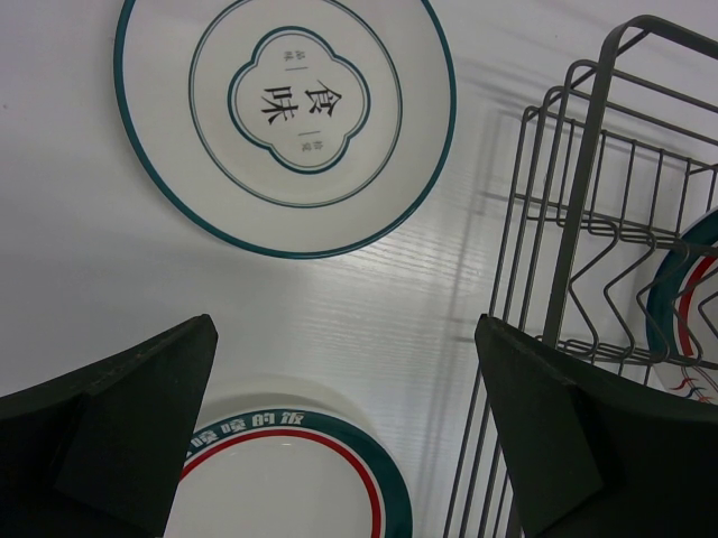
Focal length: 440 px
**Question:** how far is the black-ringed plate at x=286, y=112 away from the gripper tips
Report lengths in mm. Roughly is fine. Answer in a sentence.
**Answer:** The black-ringed plate at x=286, y=112 is located 174 mm from the end effector's fingertips.

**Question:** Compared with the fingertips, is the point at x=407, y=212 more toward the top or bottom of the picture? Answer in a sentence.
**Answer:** The point at x=407, y=212 is closer to the top edge than the fingertips.

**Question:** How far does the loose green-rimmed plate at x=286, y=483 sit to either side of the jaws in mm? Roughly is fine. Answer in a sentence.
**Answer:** The TCP must translate sideways to align with the loose green-rimmed plate at x=286, y=483, by 44 mm to the left.

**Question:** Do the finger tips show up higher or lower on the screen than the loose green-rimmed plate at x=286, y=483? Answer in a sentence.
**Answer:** The finger tips are higher in the photo.

